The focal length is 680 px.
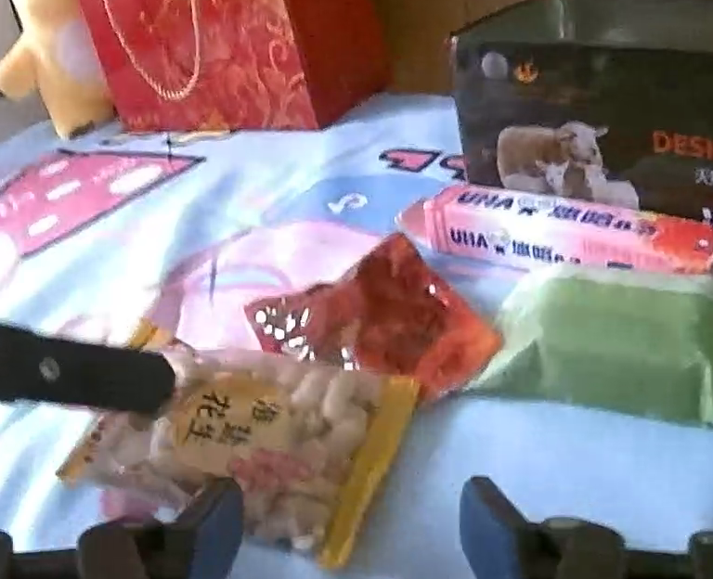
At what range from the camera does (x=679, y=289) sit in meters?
0.19

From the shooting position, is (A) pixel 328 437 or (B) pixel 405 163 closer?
(A) pixel 328 437

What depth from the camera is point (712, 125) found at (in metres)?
0.20

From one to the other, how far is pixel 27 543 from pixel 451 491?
0.430 ft

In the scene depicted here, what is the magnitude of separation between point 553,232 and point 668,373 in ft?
0.26

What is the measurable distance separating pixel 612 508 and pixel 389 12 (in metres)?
0.42

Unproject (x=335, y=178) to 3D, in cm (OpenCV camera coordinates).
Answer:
(-1.1, -5.9, 36.0)

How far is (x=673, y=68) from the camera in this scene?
0.20 metres

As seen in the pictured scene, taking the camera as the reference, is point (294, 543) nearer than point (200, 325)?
Yes

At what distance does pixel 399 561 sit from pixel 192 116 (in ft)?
1.35

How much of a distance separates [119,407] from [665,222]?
0.18m

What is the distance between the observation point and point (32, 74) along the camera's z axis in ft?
1.80

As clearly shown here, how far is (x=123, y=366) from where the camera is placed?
17.2 centimetres

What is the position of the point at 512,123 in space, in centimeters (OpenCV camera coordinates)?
(5.9, -6.3, 24.9)

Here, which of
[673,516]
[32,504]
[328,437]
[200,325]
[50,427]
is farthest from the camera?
[200,325]

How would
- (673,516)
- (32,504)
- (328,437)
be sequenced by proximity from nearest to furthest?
1. (673,516)
2. (328,437)
3. (32,504)

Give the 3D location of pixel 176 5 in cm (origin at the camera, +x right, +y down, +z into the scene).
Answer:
(-12.2, -19.7, 43.6)

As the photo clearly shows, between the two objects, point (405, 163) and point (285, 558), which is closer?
point (285, 558)

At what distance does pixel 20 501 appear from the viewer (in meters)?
0.20

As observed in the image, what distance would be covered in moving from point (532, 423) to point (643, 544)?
2.01 inches

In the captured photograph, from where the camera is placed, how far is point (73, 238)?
37.8 centimetres

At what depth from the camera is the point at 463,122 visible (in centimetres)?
26.3

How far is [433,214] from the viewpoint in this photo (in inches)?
10.51
